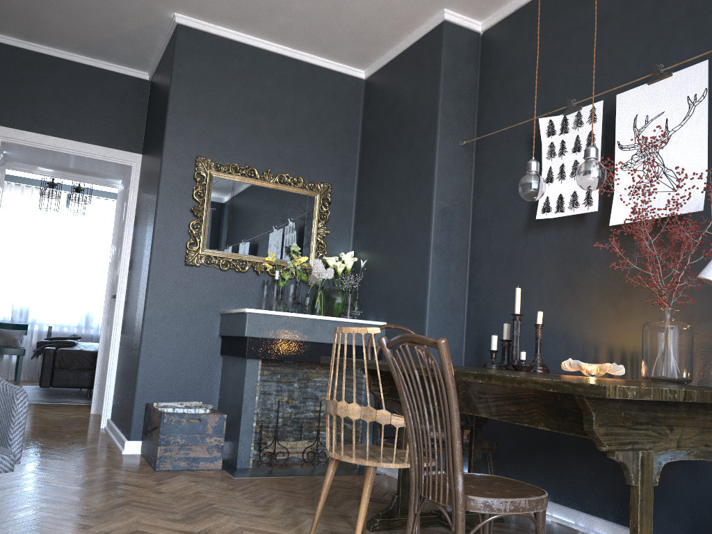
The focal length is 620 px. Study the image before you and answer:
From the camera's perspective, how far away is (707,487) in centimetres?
243

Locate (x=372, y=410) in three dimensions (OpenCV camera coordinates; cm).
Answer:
(6, 48, 220)

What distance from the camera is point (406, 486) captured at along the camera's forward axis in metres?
2.75

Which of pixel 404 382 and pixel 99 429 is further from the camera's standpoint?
pixel 99 429

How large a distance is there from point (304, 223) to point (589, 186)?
2.65m

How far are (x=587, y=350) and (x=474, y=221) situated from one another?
124cm

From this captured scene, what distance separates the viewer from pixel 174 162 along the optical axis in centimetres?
425

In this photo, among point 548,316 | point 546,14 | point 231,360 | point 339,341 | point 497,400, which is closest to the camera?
point 497,400

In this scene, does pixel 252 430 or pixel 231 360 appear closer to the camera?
pixel 252 430

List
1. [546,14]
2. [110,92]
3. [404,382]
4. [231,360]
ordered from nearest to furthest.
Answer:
1. [404,382]
2. [546,14]
3. [231,360]
4. [110,92]

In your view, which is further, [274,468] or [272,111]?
[272,111]

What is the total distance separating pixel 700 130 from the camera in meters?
2.54

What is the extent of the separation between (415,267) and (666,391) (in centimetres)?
253

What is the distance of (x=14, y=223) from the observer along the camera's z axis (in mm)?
8803

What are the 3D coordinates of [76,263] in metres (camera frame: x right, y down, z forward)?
(-4.14, -0.20, 9.12)

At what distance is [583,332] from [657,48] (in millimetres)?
1389

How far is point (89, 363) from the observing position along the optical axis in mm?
6628

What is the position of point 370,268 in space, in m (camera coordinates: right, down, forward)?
(0.11, -0.06, 4.52)

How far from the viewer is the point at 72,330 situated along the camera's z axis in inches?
355

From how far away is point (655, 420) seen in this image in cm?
173

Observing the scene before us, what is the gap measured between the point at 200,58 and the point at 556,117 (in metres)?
2.54

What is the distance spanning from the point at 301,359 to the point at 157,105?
2.33m

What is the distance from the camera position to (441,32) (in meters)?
4.04
